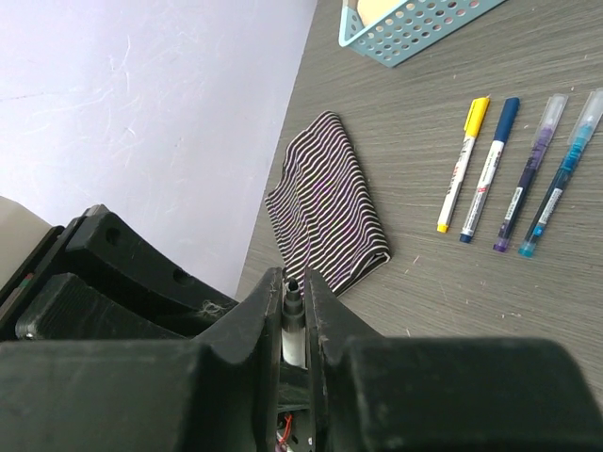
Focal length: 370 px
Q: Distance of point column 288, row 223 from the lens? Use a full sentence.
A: Looking through the camera, point column 288, row 223 is about 61.3 centimeters away.
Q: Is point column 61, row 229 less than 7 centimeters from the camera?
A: No
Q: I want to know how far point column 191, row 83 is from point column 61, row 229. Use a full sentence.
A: Measured point to point, point column 191, row 83 and point column 61, row 229 are 61.1 centimeters apart.
